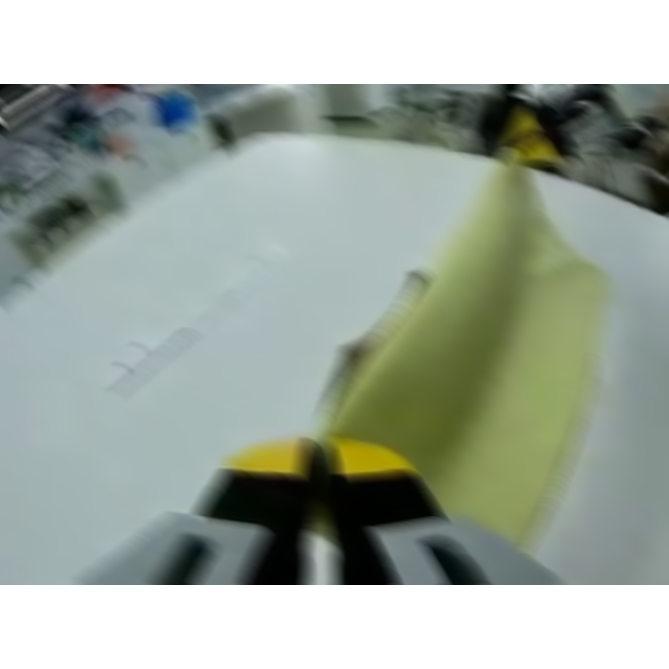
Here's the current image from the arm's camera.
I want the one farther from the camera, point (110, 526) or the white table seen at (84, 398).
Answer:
white table seen at (84, 398)
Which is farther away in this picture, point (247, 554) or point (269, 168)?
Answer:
point (269, 168)
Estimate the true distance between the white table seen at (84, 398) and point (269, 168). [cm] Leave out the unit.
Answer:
63.1
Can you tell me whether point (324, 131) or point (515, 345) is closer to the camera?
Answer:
point (515, 345)
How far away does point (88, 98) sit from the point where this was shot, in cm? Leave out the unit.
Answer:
328.4
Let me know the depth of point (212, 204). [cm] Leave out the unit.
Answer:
61.3
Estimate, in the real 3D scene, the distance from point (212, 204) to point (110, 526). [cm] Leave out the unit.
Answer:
60.1
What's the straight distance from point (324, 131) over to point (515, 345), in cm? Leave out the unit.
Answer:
322.7
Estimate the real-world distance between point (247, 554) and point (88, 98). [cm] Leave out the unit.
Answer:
640.4
